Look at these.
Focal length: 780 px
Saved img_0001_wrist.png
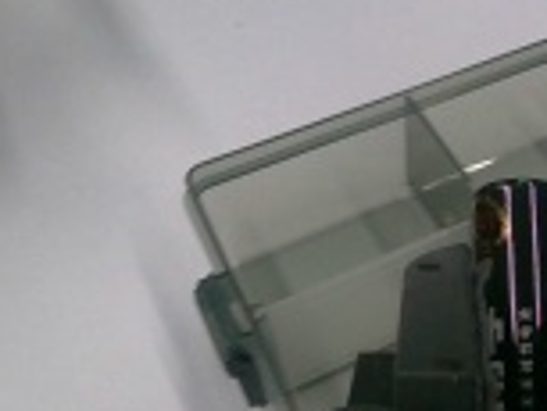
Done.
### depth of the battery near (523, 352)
Judging by eye, the battery near (523, 352) is 9.0 cm from the camera.

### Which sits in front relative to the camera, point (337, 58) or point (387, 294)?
In the comparison between point (337, 58) and point (387, 294), the closer to the camera is point (387, 294).

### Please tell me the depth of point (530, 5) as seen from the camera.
The image puts point (530, 5) at a depth of 29.9 cm.

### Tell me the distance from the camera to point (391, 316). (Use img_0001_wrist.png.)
Measured from the camera, point (391, 316) is 20.3 cm away.

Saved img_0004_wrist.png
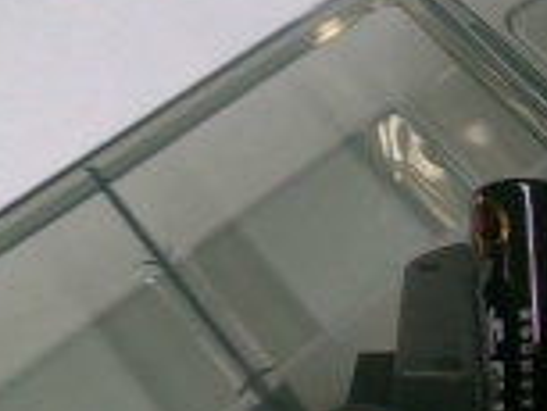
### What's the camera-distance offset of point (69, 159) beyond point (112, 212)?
Taking point (112, 212) as the reference, point (69, 159) is farther away by 4.4 cm.

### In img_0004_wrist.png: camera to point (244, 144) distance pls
The distance from the camera to point (244, 144) is 15.5 cm.

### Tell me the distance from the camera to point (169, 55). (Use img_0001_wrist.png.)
Point (169, 55) has a depth from the camera of 30.8 cm.

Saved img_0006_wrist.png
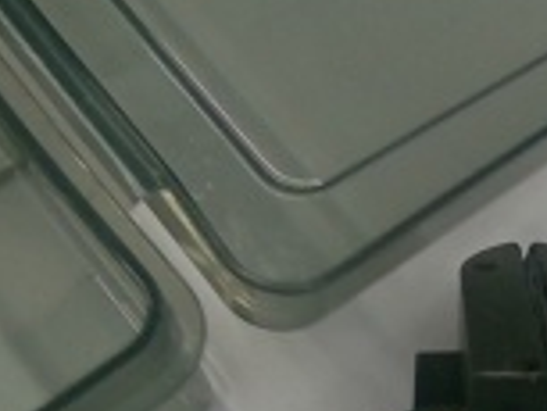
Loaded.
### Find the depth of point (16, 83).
The image puts point (16, 83) at a depth of 13.2 cm.

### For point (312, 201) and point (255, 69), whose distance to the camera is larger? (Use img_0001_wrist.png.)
Of the pair point (312, 201) and point (255, 69), the one farther out is point (255, 69).

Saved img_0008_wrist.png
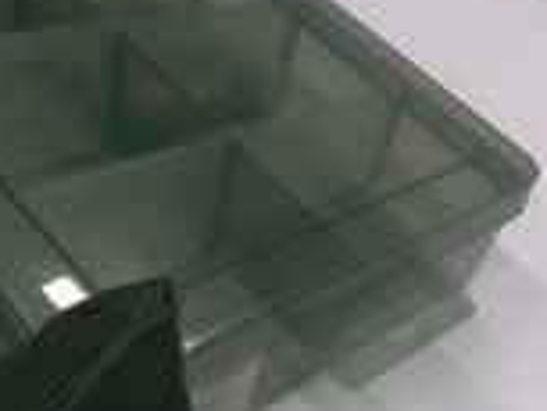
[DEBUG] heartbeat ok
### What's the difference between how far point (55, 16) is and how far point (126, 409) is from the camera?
Depth-wise, point (55, 16) exceeds point (126, 409) by 16.3 cm.

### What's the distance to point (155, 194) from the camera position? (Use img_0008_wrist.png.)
Point (155, 194) sits 19.0 cm from the camera.

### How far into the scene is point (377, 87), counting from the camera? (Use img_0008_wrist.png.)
In camera coordinates, point (377, 87) has a depth of 23.8 cm.

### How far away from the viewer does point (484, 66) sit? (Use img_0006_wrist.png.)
From the lens, point (484, 66) is about 12.8 cm away.

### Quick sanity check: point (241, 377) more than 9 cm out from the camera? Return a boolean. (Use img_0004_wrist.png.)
True

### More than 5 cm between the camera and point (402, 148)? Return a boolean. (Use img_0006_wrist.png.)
True

